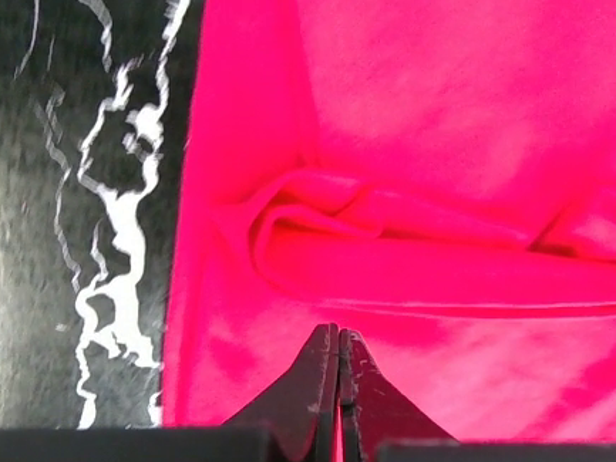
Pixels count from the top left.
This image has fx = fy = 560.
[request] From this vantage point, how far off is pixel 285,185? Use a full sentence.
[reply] The estimated depth of pixel 285,185 from the camera is 18.2cm.
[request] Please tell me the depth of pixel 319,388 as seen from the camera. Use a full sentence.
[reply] The distance between the camera and pixel 319,388 comes out to 9.5cm.
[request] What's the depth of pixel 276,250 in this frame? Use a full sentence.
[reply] Pixel 276,250 has a depth from the camera of 17.8cm.
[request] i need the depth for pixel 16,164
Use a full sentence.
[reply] Pixel 16,164 has a depth from the camera of 17.8cm.
